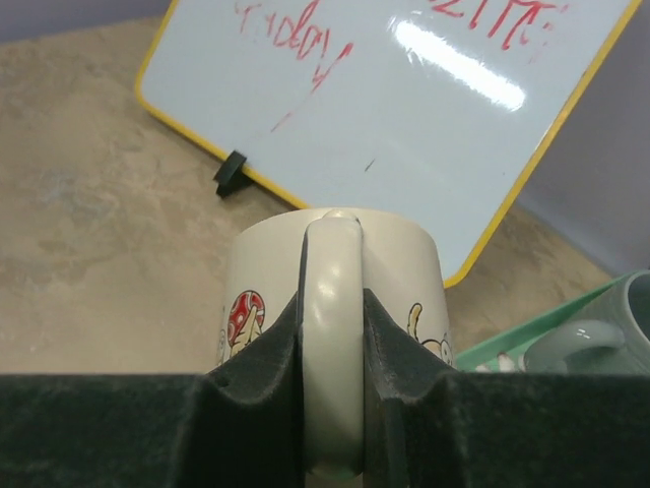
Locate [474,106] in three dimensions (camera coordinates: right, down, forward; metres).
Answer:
(0.106, -0.097, 0.308)

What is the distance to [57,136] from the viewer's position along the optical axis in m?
0.39

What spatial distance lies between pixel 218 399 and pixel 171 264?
0.31 meters

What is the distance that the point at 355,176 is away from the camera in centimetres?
33.8

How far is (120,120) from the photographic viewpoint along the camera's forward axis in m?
0.42

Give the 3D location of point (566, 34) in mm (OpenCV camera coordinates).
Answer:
(160, -140, 287)

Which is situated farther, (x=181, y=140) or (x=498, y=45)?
(x=181, y=140)

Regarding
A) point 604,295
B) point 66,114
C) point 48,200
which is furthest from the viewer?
point 66,114

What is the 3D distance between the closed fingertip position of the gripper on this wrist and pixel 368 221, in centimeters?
3.3

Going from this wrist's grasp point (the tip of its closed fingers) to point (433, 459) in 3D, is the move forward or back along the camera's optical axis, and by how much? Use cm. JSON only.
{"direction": "back", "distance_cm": 11.0}

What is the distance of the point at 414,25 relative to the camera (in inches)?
12.85

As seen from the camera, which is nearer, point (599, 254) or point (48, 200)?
point (48, 200)

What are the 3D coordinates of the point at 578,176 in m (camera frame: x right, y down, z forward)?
(0.252, -0.067, 0.428)

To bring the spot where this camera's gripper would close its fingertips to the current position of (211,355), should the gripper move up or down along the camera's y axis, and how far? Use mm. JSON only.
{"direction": "down", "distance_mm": 56}

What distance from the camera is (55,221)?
1.109ft

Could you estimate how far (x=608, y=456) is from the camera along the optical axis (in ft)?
0.10

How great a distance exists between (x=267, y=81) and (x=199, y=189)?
10.8 cm

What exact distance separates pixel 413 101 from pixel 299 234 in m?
0.20

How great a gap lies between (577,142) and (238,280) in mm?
381

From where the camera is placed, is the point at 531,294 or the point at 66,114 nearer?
the point at 531,294

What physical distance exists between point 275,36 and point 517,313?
0.31 meters

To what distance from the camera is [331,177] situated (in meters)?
0.34

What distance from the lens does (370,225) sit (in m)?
0.17

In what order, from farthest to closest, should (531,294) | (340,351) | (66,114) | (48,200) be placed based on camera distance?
(66,114) > (531,294) > (48,200) > (340,351)

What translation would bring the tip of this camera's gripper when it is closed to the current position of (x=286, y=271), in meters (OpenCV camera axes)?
(-0.017, -0.007, 0.012)

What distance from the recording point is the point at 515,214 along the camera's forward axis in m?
0.45

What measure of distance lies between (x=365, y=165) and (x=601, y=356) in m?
0.21
